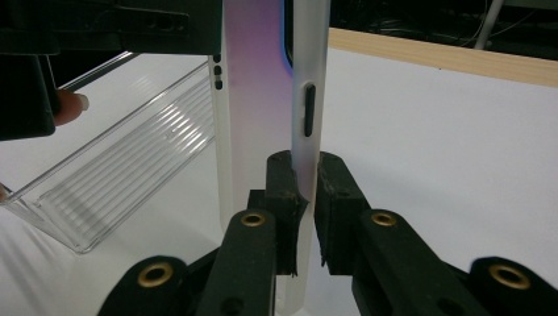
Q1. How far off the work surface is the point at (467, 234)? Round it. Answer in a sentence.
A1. It's 0.00 meters up.

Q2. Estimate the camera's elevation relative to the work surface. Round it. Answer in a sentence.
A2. The camera is at 0.19 meters.

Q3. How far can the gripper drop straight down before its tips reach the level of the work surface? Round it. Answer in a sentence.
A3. The tips are 0.10 meters up.

